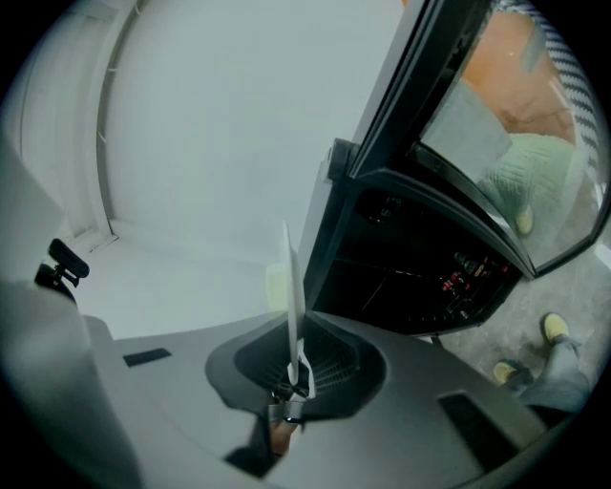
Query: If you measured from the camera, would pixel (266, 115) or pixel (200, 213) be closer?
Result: pixel (266, 115)
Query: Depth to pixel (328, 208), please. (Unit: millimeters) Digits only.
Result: 177
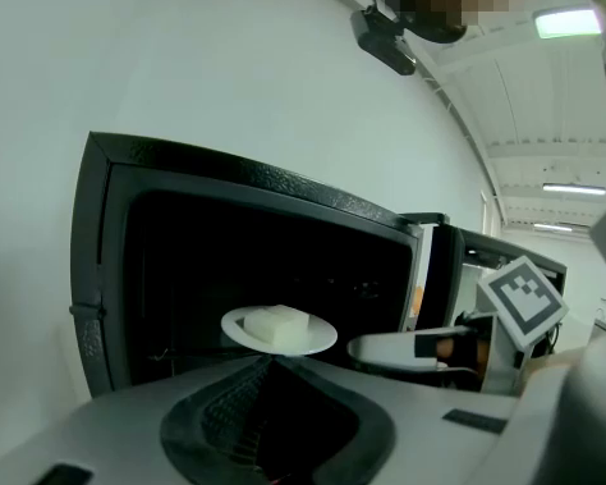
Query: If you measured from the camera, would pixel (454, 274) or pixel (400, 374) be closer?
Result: pixel (400, 374)
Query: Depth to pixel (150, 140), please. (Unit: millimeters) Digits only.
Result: 85
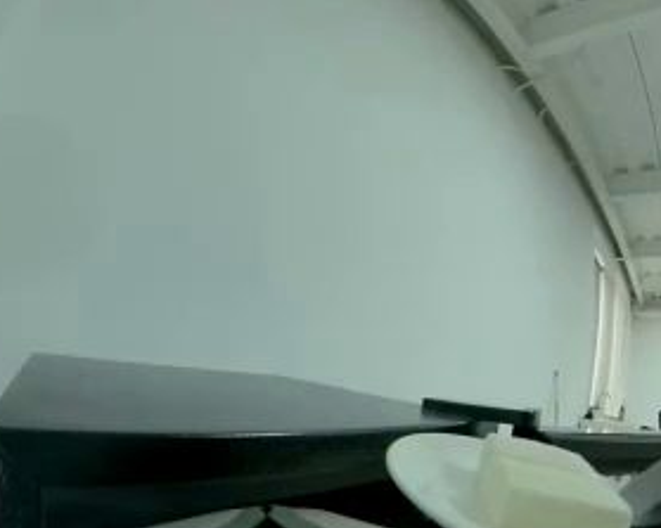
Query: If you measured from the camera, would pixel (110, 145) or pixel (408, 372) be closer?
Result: pixel (110, 145)
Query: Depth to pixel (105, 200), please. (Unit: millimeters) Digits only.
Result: 516
